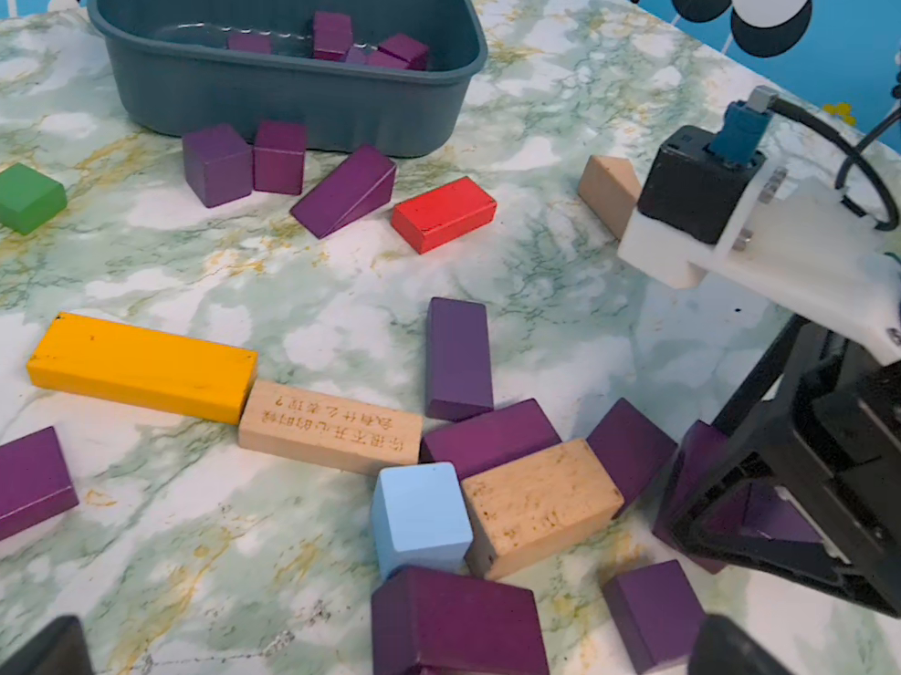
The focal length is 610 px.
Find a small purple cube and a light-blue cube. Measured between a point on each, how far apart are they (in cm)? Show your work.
Small purple cube: at (654, 609), depth ≈ 22.9 cm
Light-blue cube: at (417, 499), depth ≈ 22.7 cm
Offset in the image plane ≈ 9.6 cm
Depth offset = 22.9 - 22.7 = 0.2 cm
Distance = sqrt(offset in the image plane^2 + depth offset^2) = sqrt(9.6^2 + 0.2^2) = 9.6 cm
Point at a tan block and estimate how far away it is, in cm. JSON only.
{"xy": [545, 499], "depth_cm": 23.6}
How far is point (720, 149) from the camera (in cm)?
20.6
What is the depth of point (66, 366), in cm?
25.8
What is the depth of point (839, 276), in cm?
20.1
